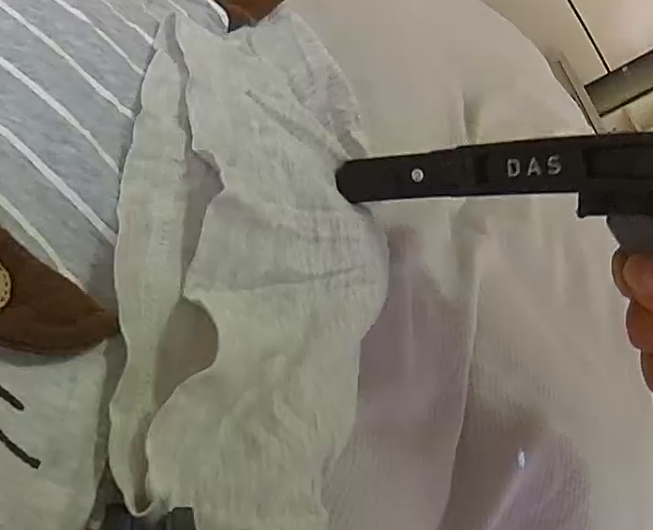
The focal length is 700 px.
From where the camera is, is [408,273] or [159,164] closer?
[159,164]

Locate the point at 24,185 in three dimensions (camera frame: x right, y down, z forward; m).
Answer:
(-0.073, -0.021, 0.160)

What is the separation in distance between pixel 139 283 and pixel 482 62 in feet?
1.53

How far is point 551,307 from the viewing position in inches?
14.96

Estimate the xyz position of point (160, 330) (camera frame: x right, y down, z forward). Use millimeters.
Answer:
(-42, 16, 175)

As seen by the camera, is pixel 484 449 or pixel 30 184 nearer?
pixel 30 184

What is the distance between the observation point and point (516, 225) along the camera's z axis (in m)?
0.41

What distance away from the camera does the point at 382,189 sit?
26.7 centimetres

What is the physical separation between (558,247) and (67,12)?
0.33 m

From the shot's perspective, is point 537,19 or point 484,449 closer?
point 484,449

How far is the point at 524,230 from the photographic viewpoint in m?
0.42

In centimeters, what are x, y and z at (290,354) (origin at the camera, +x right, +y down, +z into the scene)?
(-1.0, 2.6, 20.3)

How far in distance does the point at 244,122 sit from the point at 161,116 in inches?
1.57

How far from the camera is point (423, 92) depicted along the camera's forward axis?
43.0 cm

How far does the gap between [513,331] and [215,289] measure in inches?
7.78

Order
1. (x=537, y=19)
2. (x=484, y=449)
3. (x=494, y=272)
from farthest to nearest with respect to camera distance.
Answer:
(x=537, y=19)
(x=494, y=272)
(x=484, y=449)

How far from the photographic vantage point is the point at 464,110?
0.47 m

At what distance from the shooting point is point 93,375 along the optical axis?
0.510 ft

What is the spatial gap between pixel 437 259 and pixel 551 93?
377 mm

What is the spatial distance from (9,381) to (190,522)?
0.169ft

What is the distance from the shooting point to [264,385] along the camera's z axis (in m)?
0.19

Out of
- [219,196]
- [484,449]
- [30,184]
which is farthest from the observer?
[484,449]

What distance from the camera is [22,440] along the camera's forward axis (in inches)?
5.28
